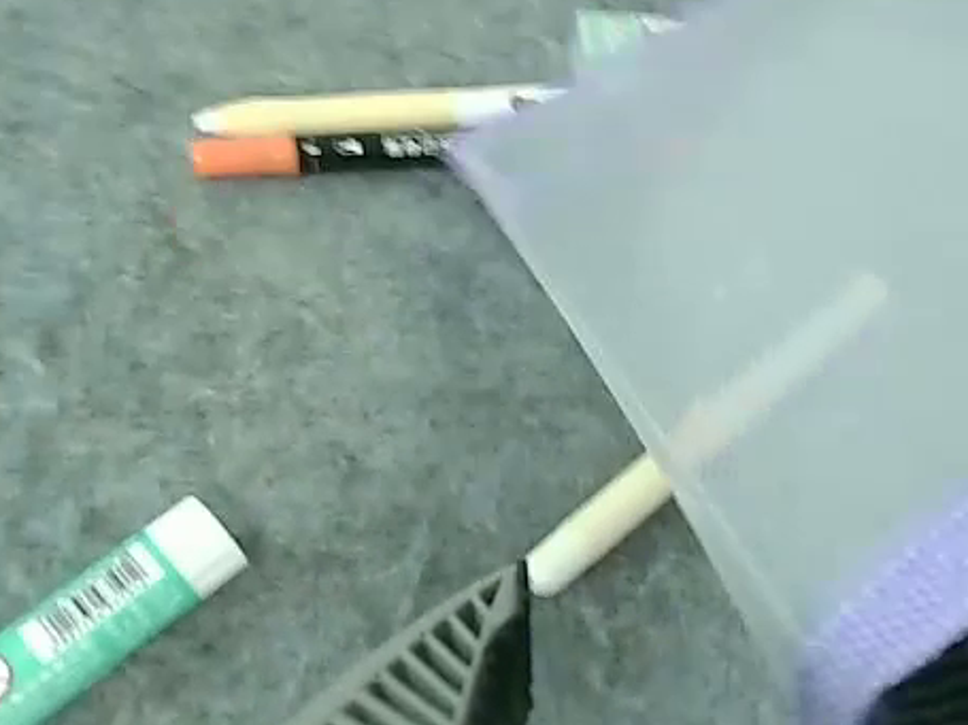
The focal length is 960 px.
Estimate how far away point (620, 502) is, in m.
0.243
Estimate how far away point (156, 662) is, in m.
0.212
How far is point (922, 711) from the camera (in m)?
0.102
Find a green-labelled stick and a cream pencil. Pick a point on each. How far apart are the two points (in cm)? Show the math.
Green-labelled stick: at (73, 649), depth ≈ 19.2 cm
Cream pencil: at (603, 530), depth ≈ 24.0 cm
Offset across the image ≈ 10.7 cm
Depth offset = 24.0 − 19.2 = 4.8 cm
Straight-line distance = √(offset across the image² + depth offset²) = √(10.7² + 4.8²) = 11.7 cm
